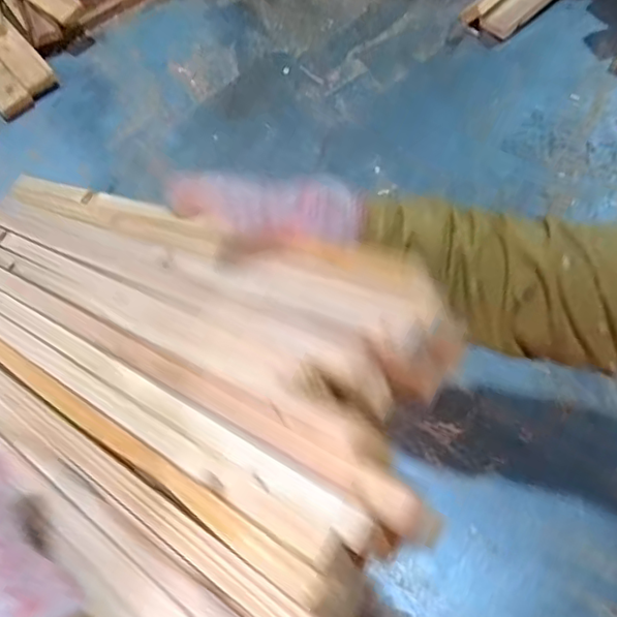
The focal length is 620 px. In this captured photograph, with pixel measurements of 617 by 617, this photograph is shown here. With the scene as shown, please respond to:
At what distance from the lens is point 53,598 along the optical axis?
10.47 inches

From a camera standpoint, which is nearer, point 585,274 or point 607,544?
point 585,274

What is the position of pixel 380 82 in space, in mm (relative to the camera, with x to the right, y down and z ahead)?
(84, -269, 740)

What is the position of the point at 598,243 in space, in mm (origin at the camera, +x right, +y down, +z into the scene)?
(152, -35, 341)

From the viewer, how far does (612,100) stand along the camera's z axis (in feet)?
2.374

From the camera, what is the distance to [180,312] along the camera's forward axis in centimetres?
35.0

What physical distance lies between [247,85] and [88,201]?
304 mm

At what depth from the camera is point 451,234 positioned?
346 mm

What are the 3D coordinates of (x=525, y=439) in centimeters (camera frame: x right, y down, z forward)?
(19.1, 11.6, 57.6)

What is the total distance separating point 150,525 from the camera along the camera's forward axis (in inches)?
11.39

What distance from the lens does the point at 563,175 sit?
0.686 m

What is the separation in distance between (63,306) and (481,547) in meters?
0.394

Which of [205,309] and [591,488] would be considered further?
[591,488]

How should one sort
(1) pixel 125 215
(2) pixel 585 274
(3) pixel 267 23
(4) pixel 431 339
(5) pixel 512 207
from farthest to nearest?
(3) pixel 267 23, (5) pixel 512 207, (1) pixel 125 215, (2) pixel 585 274, (4) pixel 431 339

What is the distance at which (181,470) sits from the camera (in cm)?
29.8

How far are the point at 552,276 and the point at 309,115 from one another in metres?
0.446

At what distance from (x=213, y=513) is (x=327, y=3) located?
2.332ft

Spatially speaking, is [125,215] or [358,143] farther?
[358,143]

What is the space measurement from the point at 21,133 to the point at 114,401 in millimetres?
497

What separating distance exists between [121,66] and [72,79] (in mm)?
62

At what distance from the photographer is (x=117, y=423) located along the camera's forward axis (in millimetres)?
332

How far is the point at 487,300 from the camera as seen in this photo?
349 millimetres

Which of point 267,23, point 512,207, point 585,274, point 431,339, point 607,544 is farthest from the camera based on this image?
point 267,23
